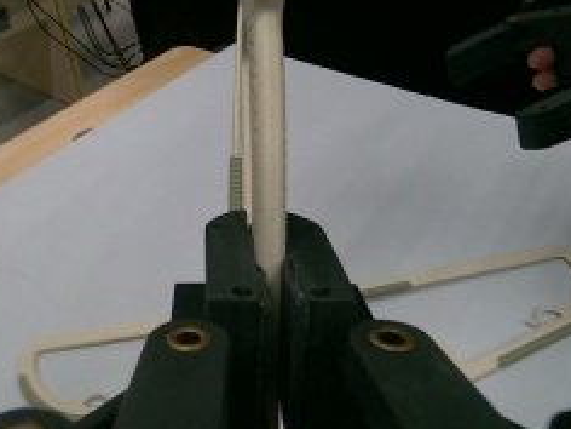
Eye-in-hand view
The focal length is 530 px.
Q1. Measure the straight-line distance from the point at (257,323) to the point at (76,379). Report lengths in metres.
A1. 0.302 metres

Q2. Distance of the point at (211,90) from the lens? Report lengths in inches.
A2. 24.5 inches

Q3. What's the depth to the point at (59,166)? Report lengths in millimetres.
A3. 506 millimetres

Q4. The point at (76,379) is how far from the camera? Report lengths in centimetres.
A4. 33.2 centimetres

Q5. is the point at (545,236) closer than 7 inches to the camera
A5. No

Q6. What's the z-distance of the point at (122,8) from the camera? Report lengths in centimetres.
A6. 198.4 centimetres

